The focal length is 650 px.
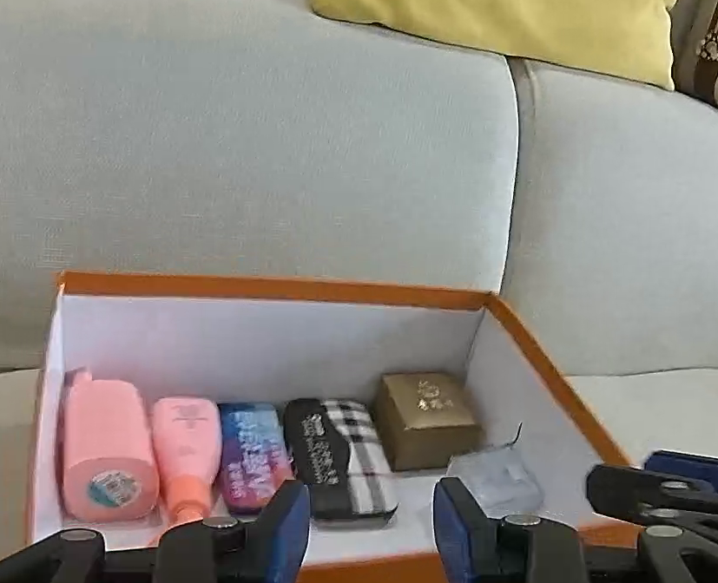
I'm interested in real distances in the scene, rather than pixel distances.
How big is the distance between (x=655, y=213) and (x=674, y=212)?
0.027 m

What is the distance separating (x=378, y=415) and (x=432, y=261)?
15.5 centimetres

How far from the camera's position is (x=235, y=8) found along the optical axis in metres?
0.482

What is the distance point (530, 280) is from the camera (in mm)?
589

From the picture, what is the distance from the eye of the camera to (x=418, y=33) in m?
0.526

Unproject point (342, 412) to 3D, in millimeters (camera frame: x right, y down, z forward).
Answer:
(-12, 83, 443)

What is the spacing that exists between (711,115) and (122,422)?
70.0cm

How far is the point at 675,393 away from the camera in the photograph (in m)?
0.622

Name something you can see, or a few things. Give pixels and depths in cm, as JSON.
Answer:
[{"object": "pink bottle", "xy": [188, 452], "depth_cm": 35.7}, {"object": "orange box", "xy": [275, 284], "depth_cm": 39.7}, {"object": "gold box", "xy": [427, 417], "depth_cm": 42.5}, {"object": "pink jar", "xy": [106, 448], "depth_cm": 32.8}, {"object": "blue-pink tin", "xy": [249, 456], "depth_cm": 39.6}]

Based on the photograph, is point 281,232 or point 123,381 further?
point 281,232

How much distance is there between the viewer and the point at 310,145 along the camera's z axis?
497 millimetres

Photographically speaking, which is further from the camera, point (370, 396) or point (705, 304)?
point (705, 304)

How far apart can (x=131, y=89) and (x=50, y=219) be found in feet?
0.370

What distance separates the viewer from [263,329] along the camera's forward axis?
1.352 ft

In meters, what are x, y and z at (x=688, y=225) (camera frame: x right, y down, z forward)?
(0.352, -0.076, 0.632)

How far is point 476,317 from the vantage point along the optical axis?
0.454 meters

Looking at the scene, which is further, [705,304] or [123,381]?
[705,304]

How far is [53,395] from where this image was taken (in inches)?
12.75
